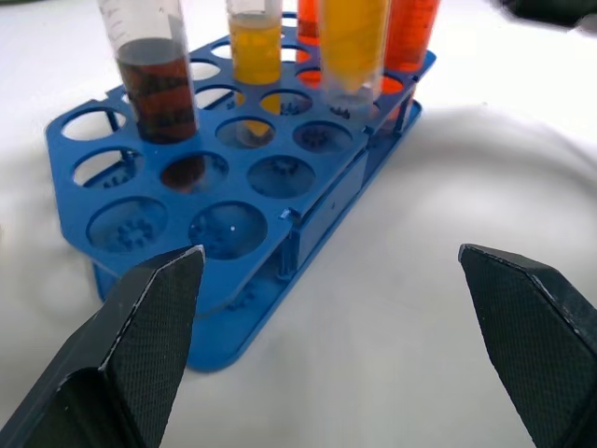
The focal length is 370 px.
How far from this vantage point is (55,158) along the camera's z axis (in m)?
0.160

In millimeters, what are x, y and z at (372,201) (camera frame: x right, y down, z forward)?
(43, -14, 215)

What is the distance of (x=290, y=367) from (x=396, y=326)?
0.049 meters

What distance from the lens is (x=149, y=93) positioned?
0.151 metres

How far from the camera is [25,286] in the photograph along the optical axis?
0.165 m

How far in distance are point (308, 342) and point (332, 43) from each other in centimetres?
13.5

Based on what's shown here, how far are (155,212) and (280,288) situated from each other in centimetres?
6.3

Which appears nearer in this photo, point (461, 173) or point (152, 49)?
point (152, 49)

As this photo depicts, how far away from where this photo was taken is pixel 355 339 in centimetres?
15.5

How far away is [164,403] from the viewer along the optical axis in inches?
2.83

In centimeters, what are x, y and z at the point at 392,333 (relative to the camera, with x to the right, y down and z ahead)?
(4.0, 4.6, 15.8)

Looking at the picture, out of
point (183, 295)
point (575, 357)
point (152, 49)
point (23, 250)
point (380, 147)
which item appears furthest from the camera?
point (380, 147)

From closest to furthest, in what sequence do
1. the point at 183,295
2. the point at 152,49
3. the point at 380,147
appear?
the point at 183,295, the point at 152,49, the point at 380,147

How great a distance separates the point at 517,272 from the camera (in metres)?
0.076

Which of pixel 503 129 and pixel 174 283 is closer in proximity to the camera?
pixel 174 283

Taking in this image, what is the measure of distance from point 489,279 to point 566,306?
22 mm

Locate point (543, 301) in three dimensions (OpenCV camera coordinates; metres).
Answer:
(0.046, 0.014, 0.068)

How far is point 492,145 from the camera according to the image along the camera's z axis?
25.9 cm

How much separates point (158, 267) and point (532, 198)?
8.90 inches

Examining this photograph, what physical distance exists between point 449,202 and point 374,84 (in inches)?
3.24

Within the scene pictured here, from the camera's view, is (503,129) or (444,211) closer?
(444,211)

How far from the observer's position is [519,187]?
0.228 metres

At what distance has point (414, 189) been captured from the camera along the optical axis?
0.222m
